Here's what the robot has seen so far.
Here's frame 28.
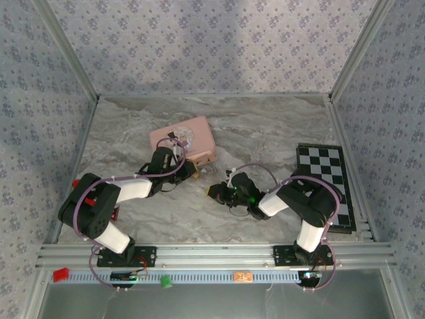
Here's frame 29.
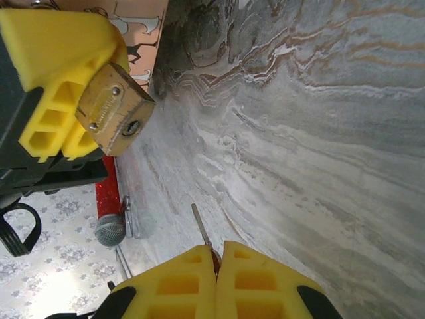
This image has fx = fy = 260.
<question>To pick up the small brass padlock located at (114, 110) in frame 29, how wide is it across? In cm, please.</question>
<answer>2.8 cm.</answer>
